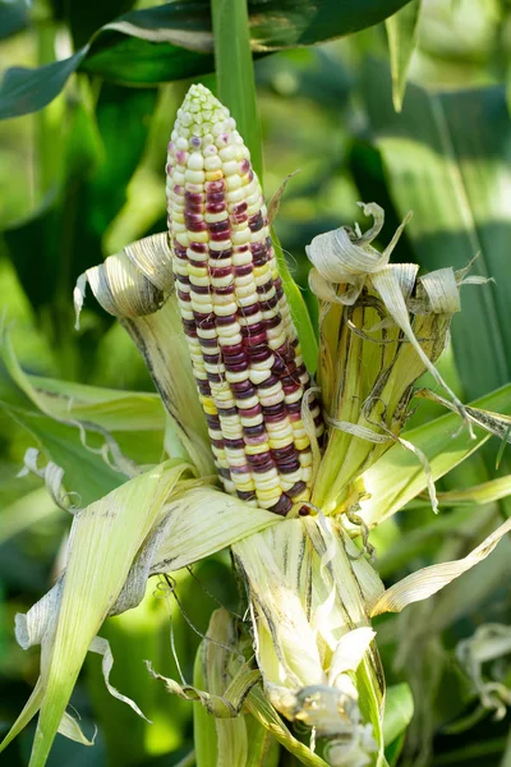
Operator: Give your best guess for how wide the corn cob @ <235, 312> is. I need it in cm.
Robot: Just about 3.8 centimeters.
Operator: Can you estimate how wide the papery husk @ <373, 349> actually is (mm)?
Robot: About 43 millimeters across.
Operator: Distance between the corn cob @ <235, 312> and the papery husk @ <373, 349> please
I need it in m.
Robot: Just about 0.057 meters.
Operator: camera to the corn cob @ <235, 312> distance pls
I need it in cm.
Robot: I'd say 49.4 centimeters.
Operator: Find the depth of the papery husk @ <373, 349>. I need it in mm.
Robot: About 513 millimeters from the camera.
